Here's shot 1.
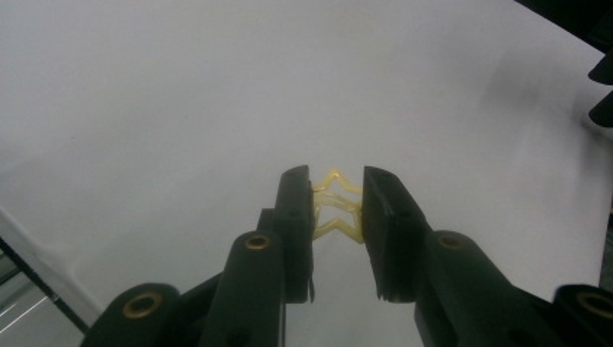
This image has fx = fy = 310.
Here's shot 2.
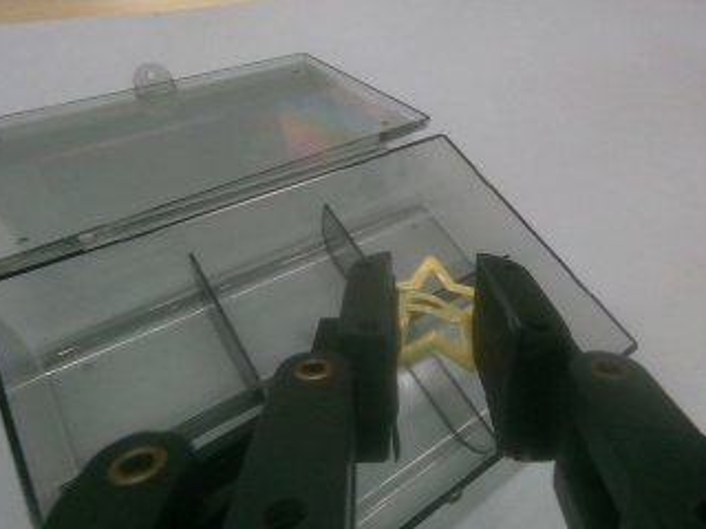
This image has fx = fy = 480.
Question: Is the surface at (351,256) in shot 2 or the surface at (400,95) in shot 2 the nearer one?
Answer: The surface at (351,256) in shot 2 sits closer.

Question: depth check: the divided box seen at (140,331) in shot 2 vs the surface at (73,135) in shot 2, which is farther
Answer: The surface at (73,135) in shot 2 is further.

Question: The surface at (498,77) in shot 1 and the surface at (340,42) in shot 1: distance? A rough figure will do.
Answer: My estimate is 7 inches.

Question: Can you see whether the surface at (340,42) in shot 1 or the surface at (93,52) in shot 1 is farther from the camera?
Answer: Farther: the surface at (340,42) in shot 1

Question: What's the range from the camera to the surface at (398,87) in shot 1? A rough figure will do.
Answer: Roughly 10 inches.

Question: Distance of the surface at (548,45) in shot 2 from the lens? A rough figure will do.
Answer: Its depth is about 14 inches.

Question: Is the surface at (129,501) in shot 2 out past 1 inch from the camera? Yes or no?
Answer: Yes

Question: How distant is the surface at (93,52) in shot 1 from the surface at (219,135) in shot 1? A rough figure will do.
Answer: Around 4 inches.

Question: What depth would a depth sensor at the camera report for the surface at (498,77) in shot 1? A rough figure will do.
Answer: 12 inches from the camera.

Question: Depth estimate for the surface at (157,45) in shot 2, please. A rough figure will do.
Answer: About 11 inches from the camera.

